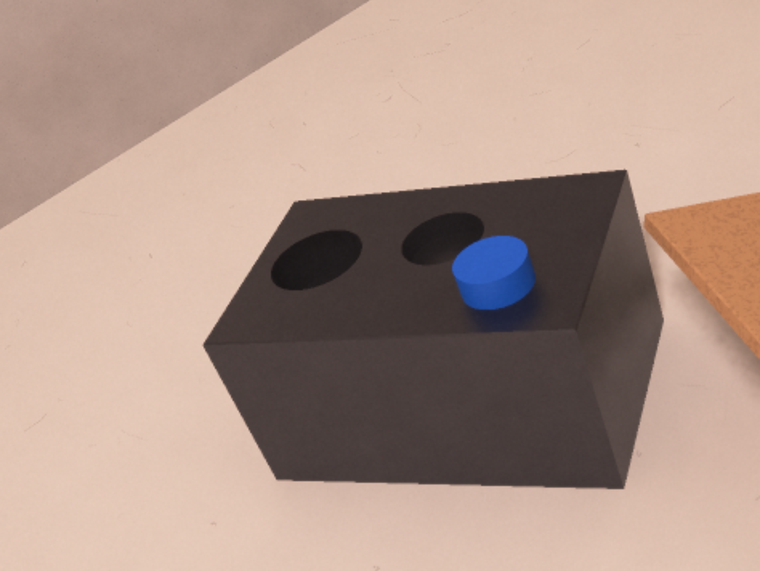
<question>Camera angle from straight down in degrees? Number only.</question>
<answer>57</answer>
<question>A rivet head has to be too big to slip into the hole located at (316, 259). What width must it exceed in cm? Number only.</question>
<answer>2.9</answer>
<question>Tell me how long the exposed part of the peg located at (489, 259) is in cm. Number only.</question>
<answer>0.9</answer>
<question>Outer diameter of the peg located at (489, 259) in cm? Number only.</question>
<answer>2.0</answer>
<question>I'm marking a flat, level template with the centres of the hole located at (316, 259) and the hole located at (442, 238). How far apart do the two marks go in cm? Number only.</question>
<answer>4.0</answer>
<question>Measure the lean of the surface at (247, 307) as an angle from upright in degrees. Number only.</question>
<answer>90</answer>
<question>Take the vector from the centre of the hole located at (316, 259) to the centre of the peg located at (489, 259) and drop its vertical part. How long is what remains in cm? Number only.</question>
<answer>6.5</answer>
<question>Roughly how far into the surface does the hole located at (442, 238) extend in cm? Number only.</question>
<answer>0.7</answer>
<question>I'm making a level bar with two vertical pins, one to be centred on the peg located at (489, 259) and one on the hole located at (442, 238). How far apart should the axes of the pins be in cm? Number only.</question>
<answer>3.3</answer>
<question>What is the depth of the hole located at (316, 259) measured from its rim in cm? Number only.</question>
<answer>1.5</answer>
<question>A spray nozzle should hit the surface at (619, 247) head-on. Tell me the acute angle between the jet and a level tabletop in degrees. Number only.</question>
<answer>0</answer>
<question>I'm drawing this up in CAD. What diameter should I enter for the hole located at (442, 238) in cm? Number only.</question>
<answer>2.5</answer>
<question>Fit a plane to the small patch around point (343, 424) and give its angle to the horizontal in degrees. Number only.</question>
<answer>90</answer>
